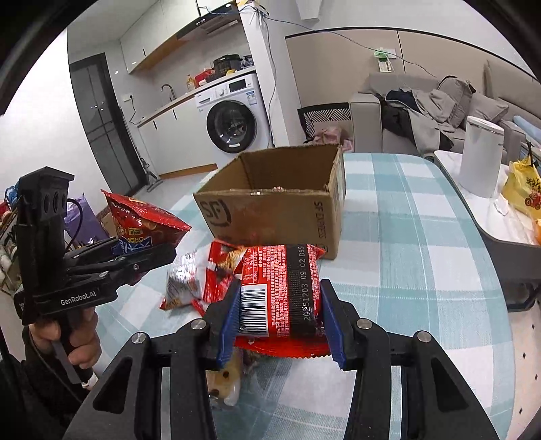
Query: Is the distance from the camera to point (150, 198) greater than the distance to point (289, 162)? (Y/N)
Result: Y
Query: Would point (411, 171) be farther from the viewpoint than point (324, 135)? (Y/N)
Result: N
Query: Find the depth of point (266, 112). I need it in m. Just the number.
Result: 1.53
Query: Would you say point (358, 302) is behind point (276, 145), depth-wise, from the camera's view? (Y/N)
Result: N
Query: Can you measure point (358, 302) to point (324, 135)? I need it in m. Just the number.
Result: 2.08
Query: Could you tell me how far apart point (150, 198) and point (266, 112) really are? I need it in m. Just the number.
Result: 1.81
